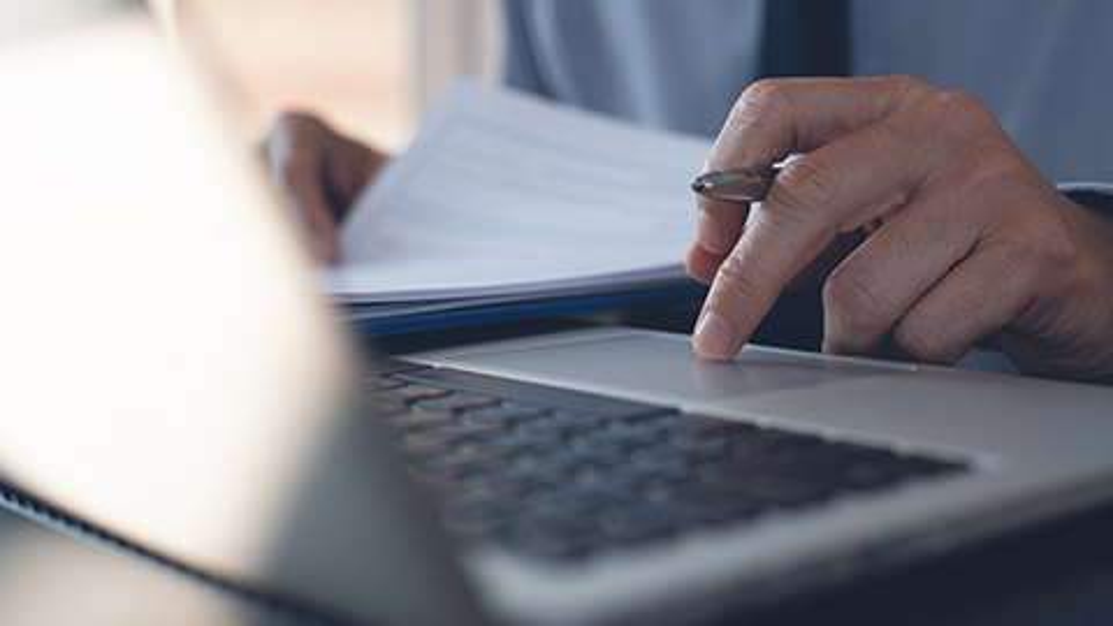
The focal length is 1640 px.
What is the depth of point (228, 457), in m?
0.385
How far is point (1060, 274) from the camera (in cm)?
61.7
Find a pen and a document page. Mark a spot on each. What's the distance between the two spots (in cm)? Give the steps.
Pen: at (736, 184), depth ≈ 61.3 cm
Document page: at (518, 202), depth ≈ 84.6 cm
Difference across the image ≈ 8.8 cm
Depth difference = 84.6 − 61.3 = 23.3 cm
Total distance = √(difference across the image² + depth difference²) = √(8.8² + 23.3²) = 24.9 cm
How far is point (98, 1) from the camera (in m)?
0.411
